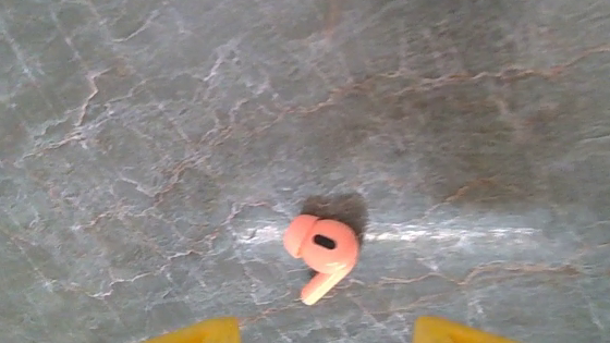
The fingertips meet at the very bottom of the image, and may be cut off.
In the wrist view, the vertical jog that puts the tool tip in line with the pink earbud at pixel (320, 247) is 0.2cm up.
